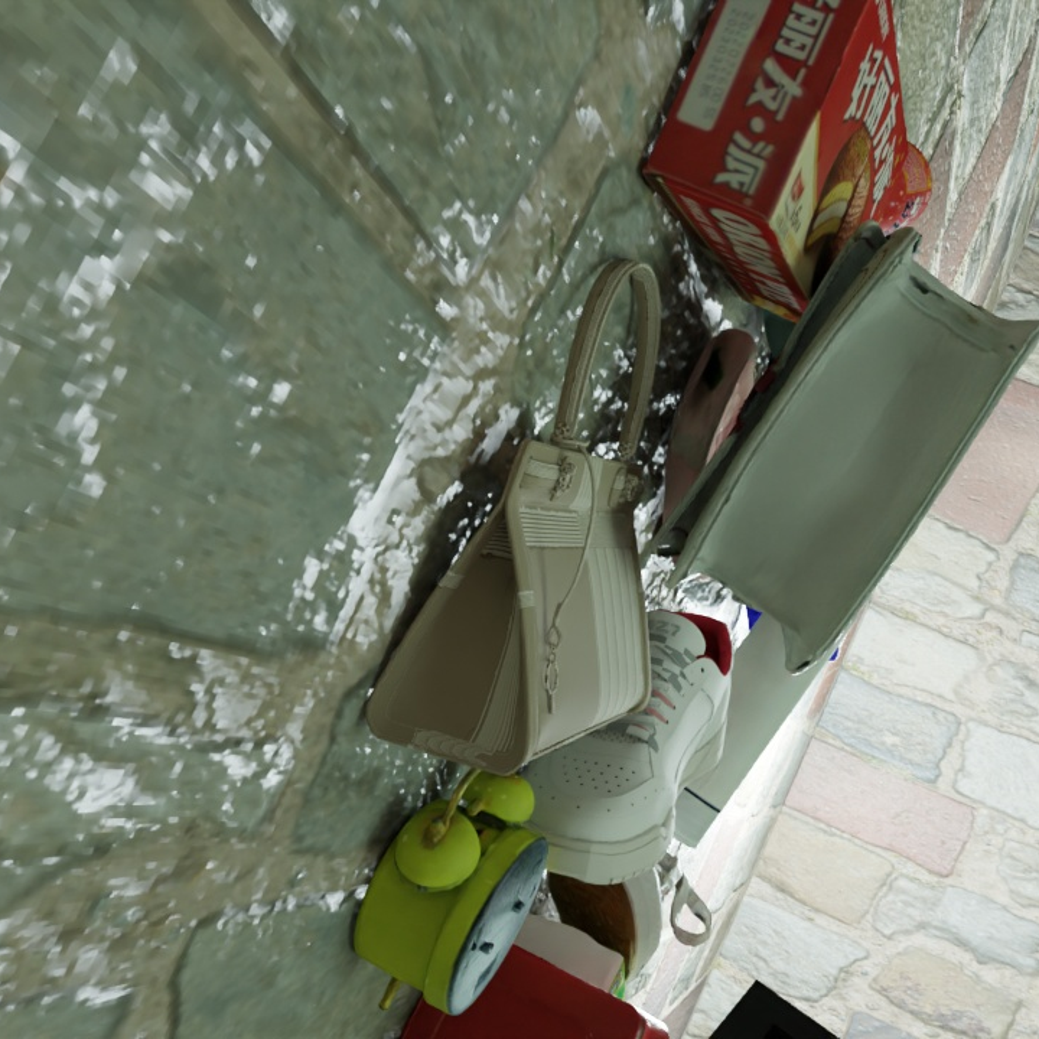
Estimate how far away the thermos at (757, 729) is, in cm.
104.9
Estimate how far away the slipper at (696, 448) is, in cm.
76.4
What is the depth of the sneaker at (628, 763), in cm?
72.5
